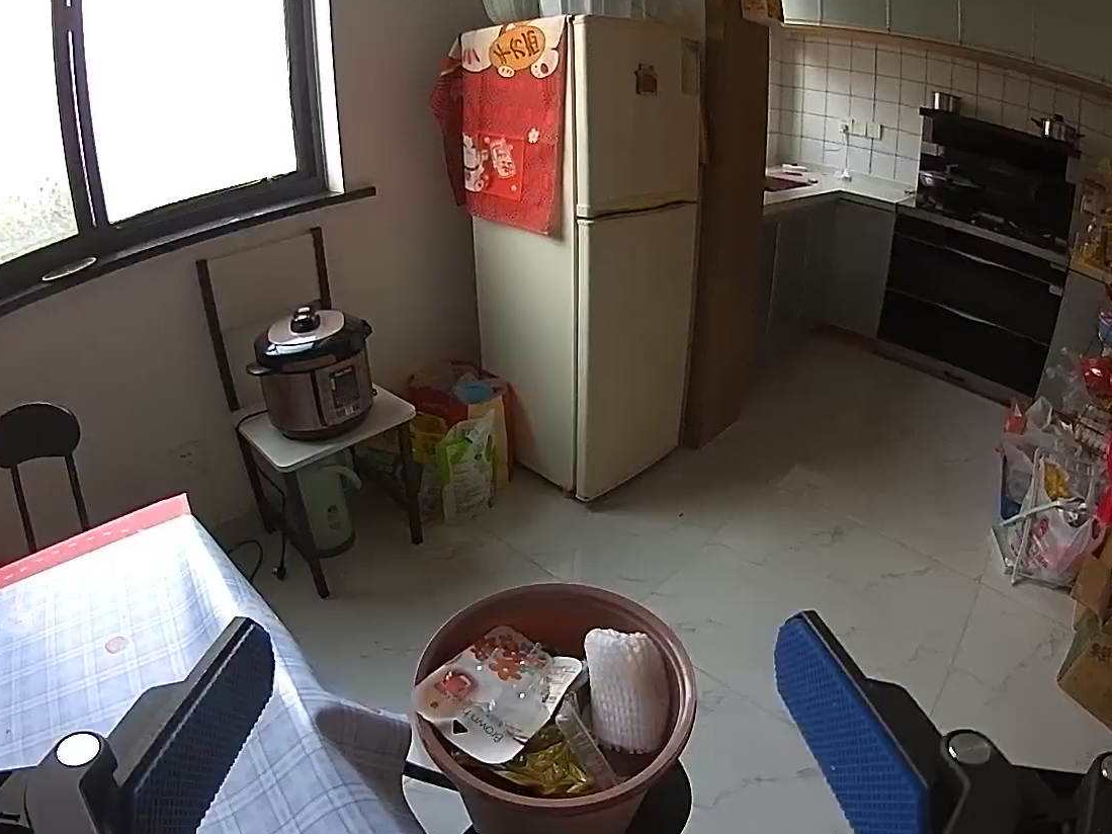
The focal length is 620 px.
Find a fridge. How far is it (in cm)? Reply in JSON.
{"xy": [586, 304], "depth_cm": 152.3}
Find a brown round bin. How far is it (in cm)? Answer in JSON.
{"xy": [535, 833], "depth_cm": 48.3}
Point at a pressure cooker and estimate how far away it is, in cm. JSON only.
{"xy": [311, 363], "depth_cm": 130.7}
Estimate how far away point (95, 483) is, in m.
1.37
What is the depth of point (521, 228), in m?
1.56
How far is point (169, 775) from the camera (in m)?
0.07
